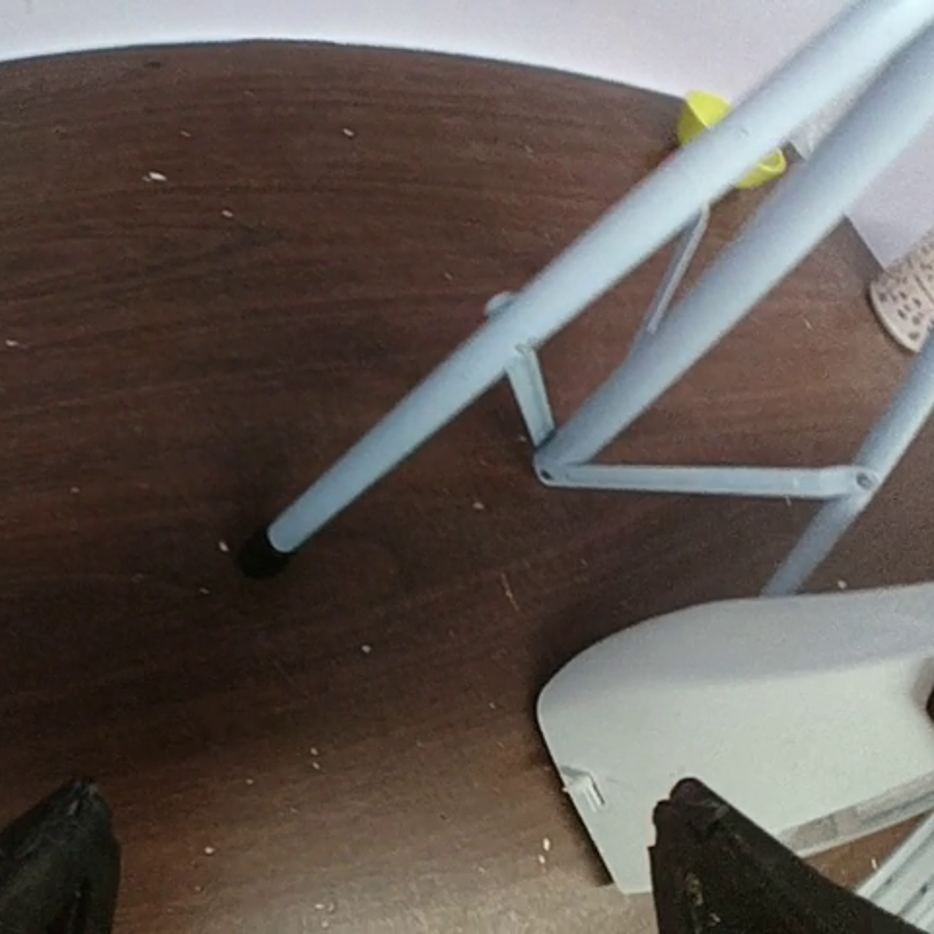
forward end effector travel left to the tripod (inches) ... 3.9
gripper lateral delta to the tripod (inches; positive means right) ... +4.6
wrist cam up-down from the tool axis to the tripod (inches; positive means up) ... +3.9
